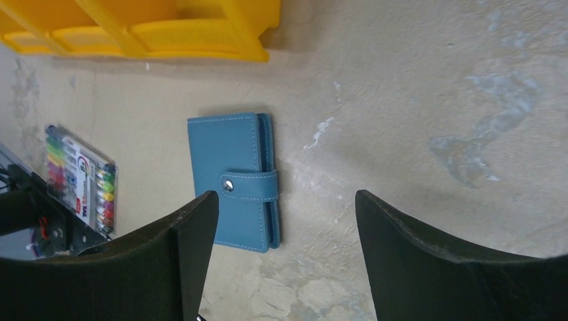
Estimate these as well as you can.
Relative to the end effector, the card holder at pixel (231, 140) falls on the left.
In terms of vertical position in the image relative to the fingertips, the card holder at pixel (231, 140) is further up.
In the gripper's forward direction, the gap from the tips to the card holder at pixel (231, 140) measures 6.6 cm.
